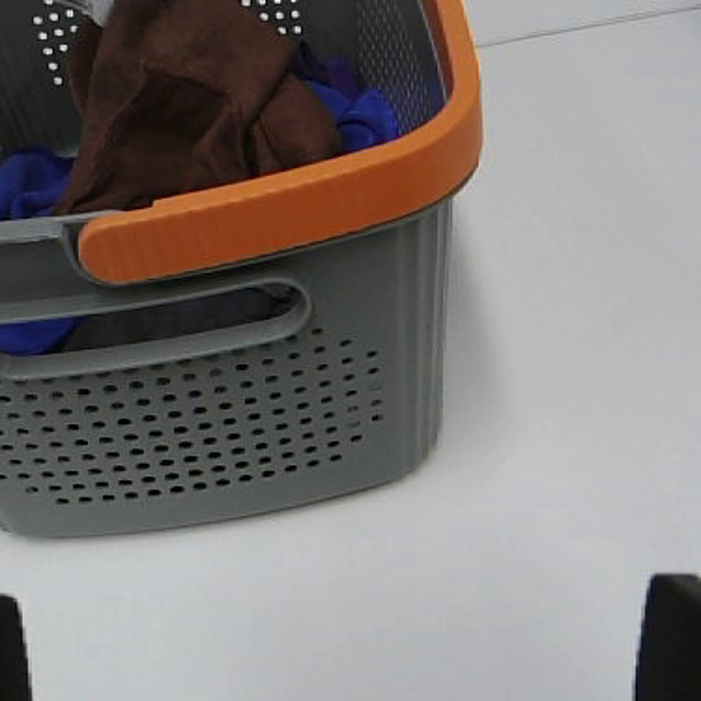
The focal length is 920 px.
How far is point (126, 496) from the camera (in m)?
0.412
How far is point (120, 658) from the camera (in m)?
0.400
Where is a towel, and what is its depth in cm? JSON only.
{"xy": [187, 96], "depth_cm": 48.3}
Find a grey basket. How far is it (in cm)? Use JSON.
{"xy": [199, 421], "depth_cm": 37.5}
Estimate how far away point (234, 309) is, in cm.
45.0
